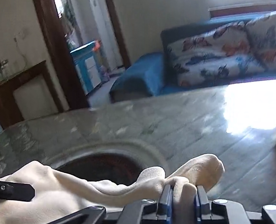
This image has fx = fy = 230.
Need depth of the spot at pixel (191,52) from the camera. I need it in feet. 5.4 feet
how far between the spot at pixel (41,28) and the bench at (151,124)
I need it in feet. 7.5 feet
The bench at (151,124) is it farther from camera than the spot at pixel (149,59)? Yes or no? no
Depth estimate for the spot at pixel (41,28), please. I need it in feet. 7.4 feet
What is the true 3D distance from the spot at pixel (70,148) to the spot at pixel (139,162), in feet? 0.6 feet
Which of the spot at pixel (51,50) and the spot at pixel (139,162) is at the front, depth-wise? the spot at pixel (139,162)
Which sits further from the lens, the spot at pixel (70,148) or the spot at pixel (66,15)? the spot at pixel (66,15)
